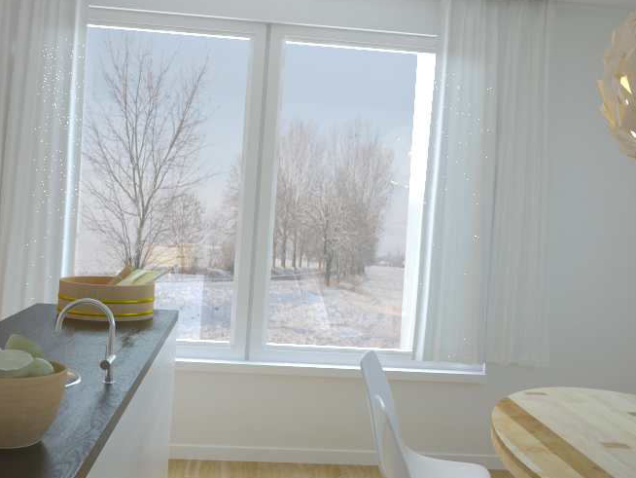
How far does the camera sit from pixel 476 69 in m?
4.83

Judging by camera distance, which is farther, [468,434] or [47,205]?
[468,434]

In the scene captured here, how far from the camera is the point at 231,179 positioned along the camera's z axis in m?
4.90

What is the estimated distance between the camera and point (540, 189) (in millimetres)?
4903

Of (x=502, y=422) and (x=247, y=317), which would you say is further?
(x=247, y=317)

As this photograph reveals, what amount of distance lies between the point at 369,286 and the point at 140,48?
1.88 metres

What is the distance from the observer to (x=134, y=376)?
238 centimetres

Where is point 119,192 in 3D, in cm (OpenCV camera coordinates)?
(-112, -26, 486)

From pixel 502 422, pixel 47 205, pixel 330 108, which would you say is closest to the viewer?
pixel 502 422

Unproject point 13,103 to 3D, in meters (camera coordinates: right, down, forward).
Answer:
(-1.63, -0.72, 4.61)

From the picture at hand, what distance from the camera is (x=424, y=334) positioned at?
4841 mm

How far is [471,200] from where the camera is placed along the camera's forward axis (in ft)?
15.9

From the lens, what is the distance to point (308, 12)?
15.8ft

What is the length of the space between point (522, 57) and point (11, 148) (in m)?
2.87

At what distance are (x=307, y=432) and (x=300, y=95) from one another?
6.26 feet

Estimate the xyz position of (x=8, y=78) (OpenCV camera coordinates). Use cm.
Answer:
(-167, -87, 466)

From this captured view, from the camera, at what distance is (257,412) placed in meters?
4.88

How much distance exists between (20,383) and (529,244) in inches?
147

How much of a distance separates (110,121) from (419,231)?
1.87 m

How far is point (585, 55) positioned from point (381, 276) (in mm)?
1764

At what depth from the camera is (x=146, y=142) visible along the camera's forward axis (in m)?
4.86

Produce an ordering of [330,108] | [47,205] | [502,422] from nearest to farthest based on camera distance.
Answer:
1. [502,422]
2. [47,205]
3. [330,108]
